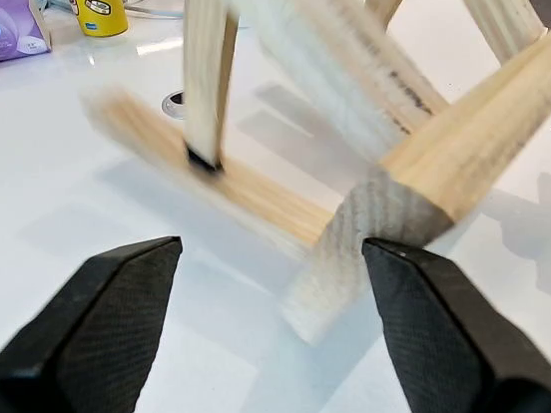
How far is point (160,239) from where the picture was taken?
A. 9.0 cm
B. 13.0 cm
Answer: A
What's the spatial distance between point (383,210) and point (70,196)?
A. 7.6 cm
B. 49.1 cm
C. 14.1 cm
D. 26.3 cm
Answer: D
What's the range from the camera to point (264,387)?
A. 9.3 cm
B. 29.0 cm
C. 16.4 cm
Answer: C
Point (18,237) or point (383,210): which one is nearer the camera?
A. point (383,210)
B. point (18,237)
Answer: A
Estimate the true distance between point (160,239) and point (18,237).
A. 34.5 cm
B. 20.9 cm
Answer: B
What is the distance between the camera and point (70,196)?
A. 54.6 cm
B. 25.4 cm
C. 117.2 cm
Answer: B
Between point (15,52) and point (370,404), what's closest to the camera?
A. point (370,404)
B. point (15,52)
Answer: A
